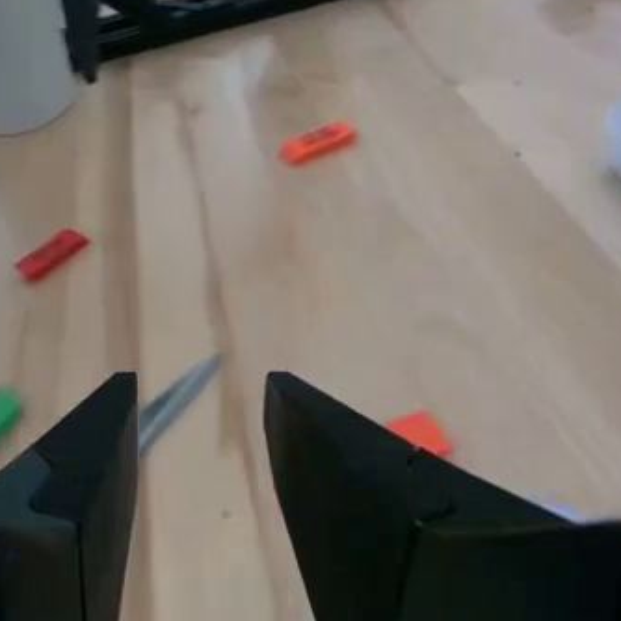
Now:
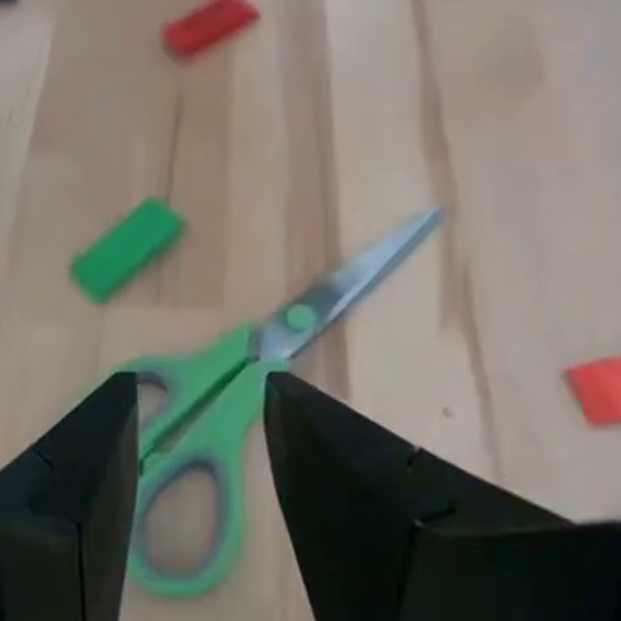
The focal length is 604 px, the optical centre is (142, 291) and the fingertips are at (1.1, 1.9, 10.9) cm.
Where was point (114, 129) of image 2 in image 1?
out of view
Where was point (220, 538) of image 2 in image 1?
out of view
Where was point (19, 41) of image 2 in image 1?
out of view
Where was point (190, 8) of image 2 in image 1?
[38, 245]
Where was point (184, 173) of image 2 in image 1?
[28, 365]
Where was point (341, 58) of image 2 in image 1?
[147, 260]
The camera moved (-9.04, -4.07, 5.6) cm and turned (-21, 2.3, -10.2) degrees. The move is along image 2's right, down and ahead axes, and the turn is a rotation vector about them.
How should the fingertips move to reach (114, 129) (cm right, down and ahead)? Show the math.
Match in image 1: out of view, so can't triangulate
Estimated depth: about 28.3 cm
Right of the camera = (x - centre x) * depth / focal length = (114 - 142) * 28.3 / 604 = -1.3 cm
Down from the camera = (y - centre y) * depth / focal length = (129 - 291) * 28.3 / 604 = -7.6 cm
Offset = (right, down, depth) - fingertips = (-1.3, -7.6, 28.3) - (1.1, 1.9, 10.9) = (-2.4, -9.5, 17.4) cm
Between the fingers? no
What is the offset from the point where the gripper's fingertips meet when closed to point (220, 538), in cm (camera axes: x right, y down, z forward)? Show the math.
Match in image 1: out of view, so can't triangulate
Estimated depth: about 19.3 cm
Right of the camera = (x - centre x) * depth / focal length = (220 - 142) * 19.3 / 604 = 2.5 cm
Down from the camera = (y - centre y) * depth / focal length = (538 - 291) * 19.3 / 604 = 7.9 cm
Offset = (right, down, depth) - fingertips = (2.5, 7.9, 19.3) - (1.1, 1.9, 10.9) = (1.4, 6.0, 8.4) cm
Between the fingers? no
